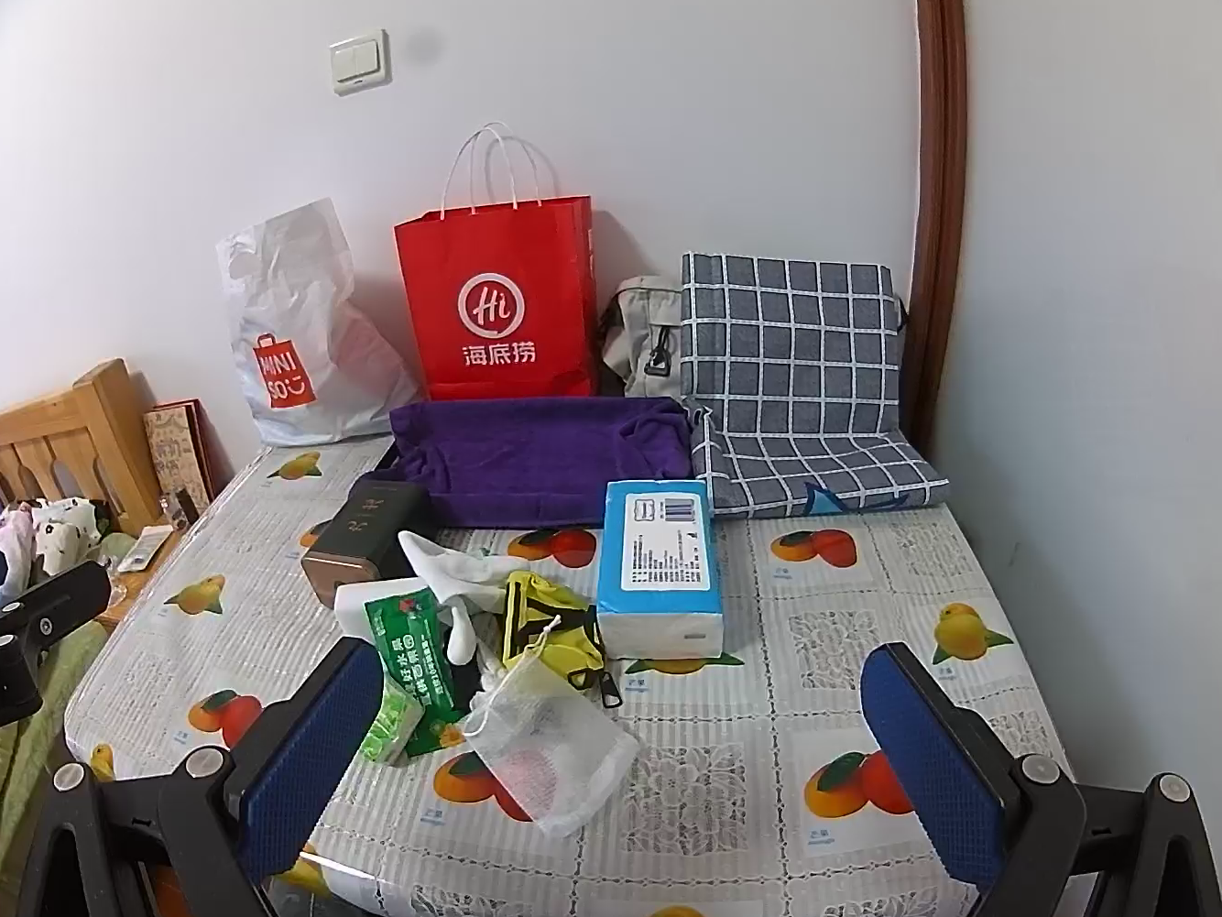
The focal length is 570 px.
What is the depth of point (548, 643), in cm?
39.0
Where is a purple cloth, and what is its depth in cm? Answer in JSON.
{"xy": [537, 460], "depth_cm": 64.5}
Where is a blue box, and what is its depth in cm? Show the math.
Pixel: (659, 601)
Opposite edges: (598, 571), (717, 568)
Apparent span = sqrt((717 - 598)**2 + (571 - 568)**2) = 119 px
True span ~ 8.9 cm
Distance = focal length * true span / apparent span = 570 * 8.9 / 119 = 42.6 cm
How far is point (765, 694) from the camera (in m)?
0.381
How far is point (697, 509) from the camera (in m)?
0.472
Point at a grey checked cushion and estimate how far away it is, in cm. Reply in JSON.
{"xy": [791, 348], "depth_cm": 62.2}
